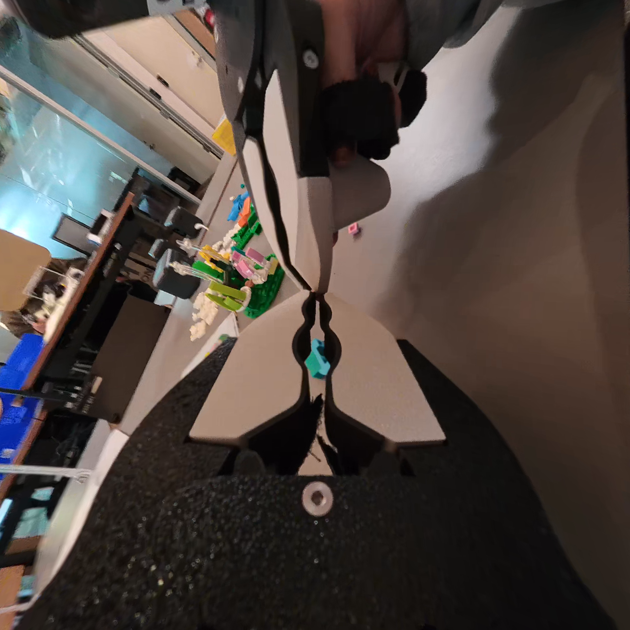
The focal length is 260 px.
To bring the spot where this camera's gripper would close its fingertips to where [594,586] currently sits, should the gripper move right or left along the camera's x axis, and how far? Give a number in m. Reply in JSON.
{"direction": "right", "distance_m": 0.084}

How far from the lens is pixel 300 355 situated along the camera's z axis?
0.095 metres

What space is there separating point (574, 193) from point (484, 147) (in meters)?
0.067

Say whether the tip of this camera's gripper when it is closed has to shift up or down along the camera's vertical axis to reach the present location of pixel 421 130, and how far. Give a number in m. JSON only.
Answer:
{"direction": "up", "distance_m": 0.139}

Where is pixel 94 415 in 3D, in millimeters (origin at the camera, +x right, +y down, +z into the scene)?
(-441, 200, 528)

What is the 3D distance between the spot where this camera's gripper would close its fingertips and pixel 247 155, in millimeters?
93

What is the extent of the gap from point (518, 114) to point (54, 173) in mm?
4414

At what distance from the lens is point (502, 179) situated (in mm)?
149

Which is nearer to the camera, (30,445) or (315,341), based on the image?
(315,341)

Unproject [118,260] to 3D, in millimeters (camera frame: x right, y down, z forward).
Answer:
(-1113, -309, 1496)

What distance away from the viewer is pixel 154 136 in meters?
4.123

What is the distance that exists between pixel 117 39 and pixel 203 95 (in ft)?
3.509

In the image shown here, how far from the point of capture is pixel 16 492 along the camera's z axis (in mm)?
1251

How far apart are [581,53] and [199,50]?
18.703 feet

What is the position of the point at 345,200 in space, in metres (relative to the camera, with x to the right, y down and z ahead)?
(0.015, -0.055, 0.128)

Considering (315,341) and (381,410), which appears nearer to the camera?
(381,410)

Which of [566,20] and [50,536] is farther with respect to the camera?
[50,536]

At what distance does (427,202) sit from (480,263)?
0.211 feet

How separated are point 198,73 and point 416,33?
5466 millimetres

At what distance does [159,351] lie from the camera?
472 mm

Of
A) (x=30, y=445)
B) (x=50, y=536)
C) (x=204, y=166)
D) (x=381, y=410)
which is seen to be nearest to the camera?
(x=381, y=410)

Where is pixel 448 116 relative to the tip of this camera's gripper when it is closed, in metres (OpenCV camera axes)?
(0.099, -0.139, 0.054)

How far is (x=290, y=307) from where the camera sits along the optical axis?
112 mm

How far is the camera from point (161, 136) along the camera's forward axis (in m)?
4.095

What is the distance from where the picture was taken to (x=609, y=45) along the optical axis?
136mm

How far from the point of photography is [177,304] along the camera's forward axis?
50.9cm

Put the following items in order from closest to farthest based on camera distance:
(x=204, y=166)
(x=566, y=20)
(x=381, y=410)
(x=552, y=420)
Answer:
(x=381, y=410) → (x=552, y=420) → (x=566, y=20) → (x=204, y=166)
